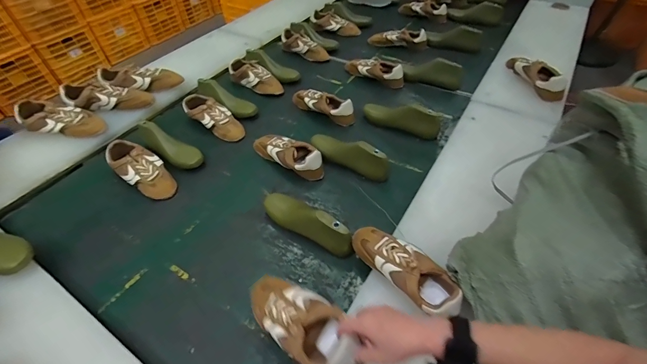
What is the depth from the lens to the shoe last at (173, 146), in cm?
89.4
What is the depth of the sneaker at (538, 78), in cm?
99.6
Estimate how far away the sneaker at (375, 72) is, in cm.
114.3
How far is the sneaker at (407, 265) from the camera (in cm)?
58.2
